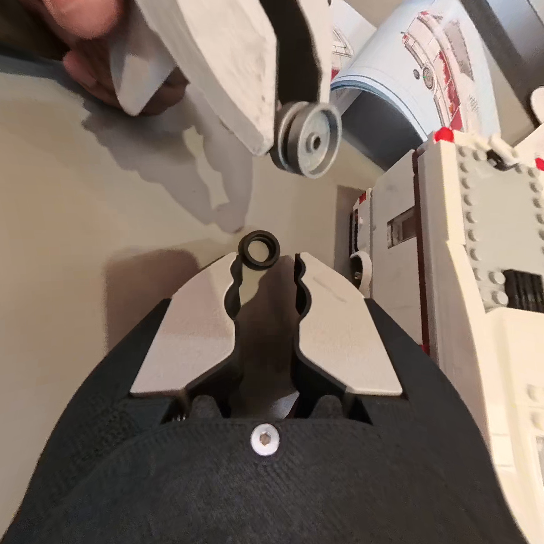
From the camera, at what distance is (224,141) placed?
0.167 meters

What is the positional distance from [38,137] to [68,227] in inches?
2.31

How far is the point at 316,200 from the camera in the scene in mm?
174

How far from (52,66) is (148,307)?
163mm

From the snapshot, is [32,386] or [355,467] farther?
[32,386]

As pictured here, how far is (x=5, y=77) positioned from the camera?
14.2 cm

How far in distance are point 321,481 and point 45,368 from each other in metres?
0.139

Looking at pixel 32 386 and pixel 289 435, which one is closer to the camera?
pixel 289 435

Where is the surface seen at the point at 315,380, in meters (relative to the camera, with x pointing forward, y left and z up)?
(0.069, -0.012, -0.031)

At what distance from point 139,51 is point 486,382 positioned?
14.5cm

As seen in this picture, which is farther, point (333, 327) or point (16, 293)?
point (16, 293)

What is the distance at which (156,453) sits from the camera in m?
0.048

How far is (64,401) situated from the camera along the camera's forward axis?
0.116 m

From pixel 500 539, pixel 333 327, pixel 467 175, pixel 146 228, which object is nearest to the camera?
pixel 500 539

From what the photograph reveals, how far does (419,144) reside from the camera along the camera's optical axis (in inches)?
7.86

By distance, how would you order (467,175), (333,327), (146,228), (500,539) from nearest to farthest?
(500,539)
(333,327)
(467,175)
(146,228)

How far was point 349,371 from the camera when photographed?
0.067m

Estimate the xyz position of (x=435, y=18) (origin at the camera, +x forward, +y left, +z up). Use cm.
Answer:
(17.5, -11.8, 18.3)

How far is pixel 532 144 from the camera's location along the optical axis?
229 mm

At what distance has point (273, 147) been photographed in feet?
0.212

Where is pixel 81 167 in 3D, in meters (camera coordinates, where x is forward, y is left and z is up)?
(0.141, 0.111, 0.061)

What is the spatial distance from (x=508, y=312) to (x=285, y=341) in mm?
101

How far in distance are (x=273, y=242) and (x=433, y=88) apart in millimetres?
152
